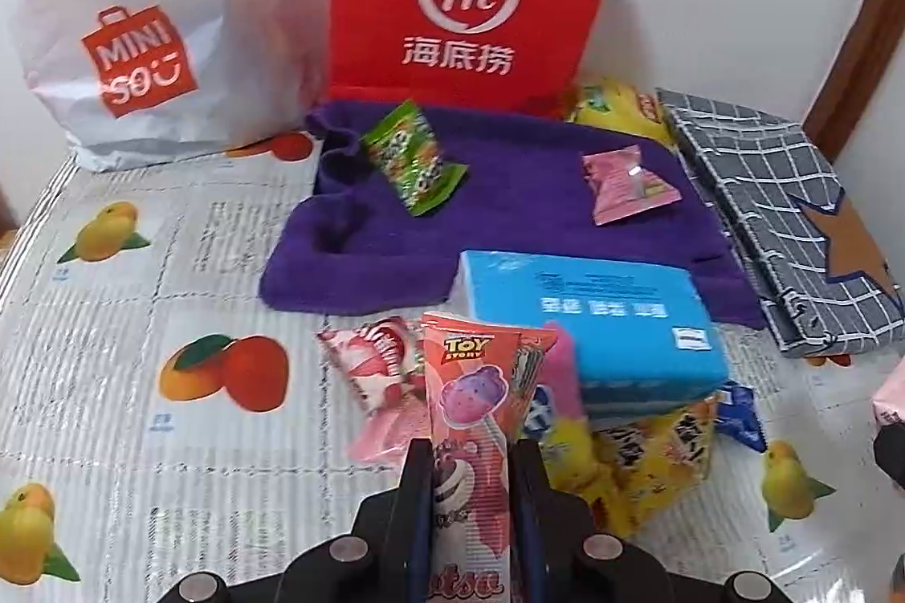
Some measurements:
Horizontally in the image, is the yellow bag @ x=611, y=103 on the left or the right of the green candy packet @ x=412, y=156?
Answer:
Right
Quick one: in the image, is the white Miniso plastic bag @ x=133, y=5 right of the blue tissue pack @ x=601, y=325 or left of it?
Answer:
Left
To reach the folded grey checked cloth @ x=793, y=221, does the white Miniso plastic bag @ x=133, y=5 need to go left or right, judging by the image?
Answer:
Right
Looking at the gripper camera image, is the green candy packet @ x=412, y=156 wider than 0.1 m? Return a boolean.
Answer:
False
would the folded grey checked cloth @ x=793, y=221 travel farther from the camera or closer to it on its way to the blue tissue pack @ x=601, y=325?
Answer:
Closer
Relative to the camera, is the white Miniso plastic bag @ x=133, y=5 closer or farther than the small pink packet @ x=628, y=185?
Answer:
Closer
